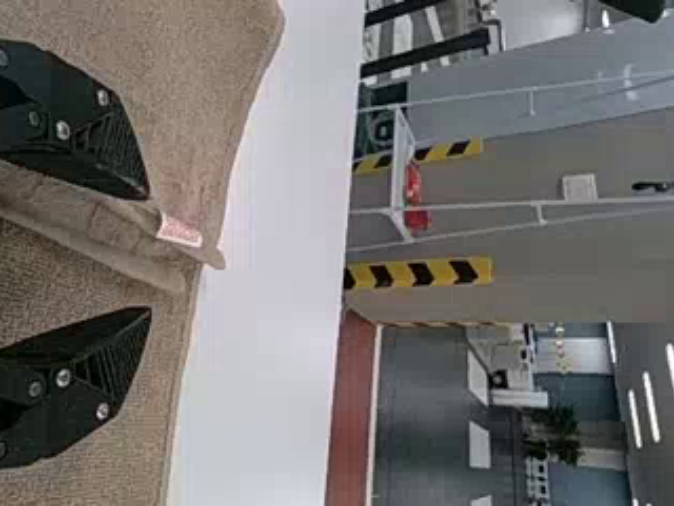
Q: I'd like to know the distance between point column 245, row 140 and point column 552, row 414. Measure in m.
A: 14.15 meters
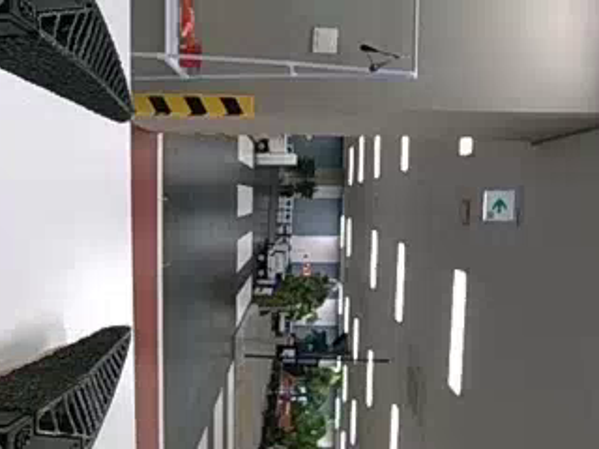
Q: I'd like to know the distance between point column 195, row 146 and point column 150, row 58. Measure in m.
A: 2.10 meters
